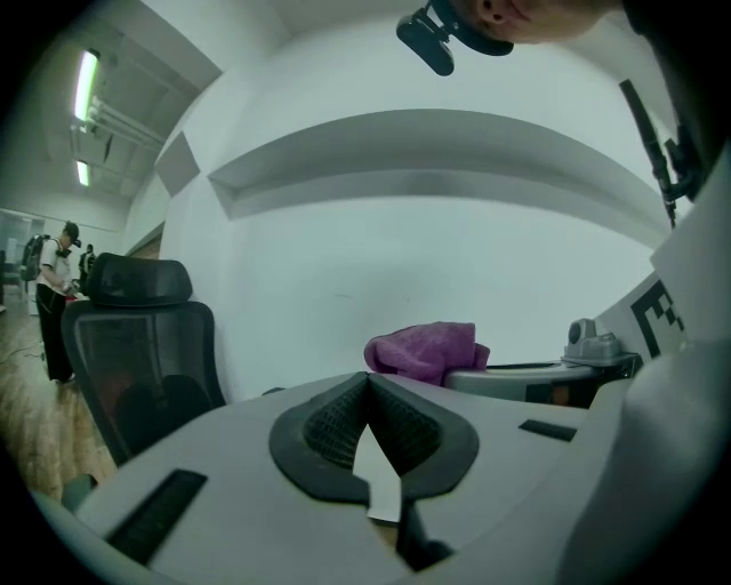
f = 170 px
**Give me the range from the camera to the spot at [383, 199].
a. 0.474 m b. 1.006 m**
a

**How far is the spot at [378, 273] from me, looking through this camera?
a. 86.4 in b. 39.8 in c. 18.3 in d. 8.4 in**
c

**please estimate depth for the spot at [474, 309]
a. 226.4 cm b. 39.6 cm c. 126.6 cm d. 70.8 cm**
b

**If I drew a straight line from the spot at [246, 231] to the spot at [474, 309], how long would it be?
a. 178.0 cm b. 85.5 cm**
b

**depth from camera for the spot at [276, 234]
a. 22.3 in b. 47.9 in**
a

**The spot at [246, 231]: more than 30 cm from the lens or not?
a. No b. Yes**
b

